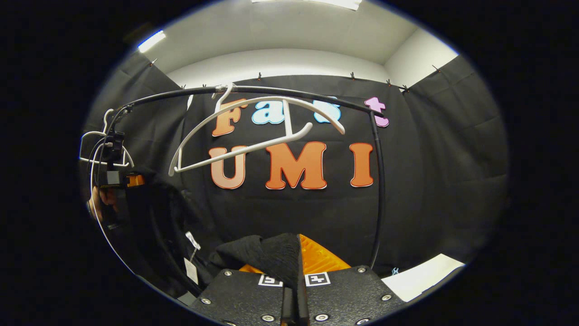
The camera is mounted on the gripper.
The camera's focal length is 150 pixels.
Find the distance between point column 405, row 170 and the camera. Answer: I'd estimate 775 mm.
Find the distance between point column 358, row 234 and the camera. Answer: I'd estimate 774 mm.
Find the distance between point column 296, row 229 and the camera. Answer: I'd estimate 826 mm.
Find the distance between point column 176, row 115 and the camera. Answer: I'd estimate 859 mm.
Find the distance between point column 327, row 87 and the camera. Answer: I'd estimate 904 mm.
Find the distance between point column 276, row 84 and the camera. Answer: I'd estimate 946 mm.
